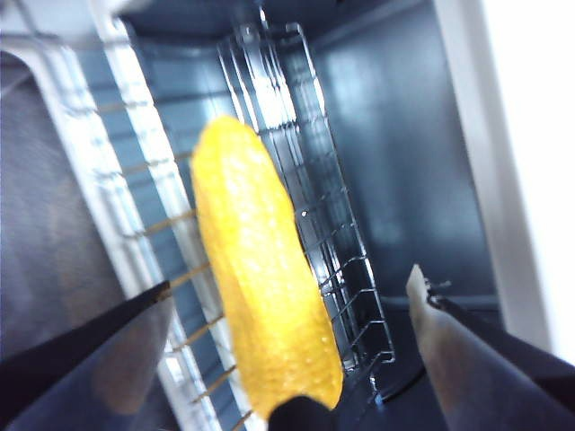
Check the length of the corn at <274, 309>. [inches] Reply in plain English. About 4.8 inches, I think.
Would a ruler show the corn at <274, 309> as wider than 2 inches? No.
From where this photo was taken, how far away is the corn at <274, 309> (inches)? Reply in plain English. It's about 6.6 inches away.
